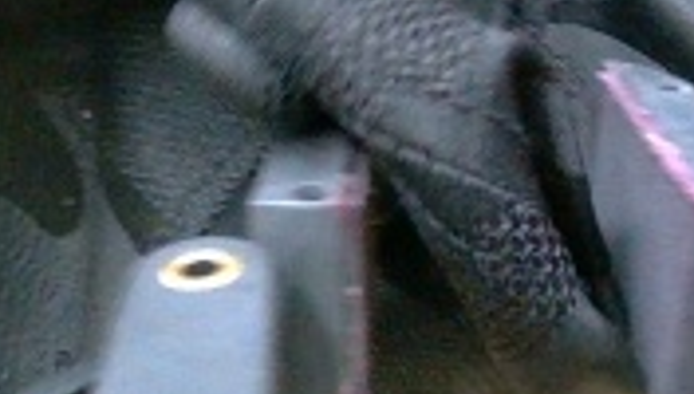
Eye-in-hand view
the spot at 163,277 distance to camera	72 mm
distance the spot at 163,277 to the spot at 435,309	37 mm
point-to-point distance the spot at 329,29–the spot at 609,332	45 mm
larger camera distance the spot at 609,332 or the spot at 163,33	The spot at 163,33
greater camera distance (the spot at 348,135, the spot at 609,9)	The spot at 609,9
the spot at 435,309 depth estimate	99 mm
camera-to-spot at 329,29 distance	93 mm
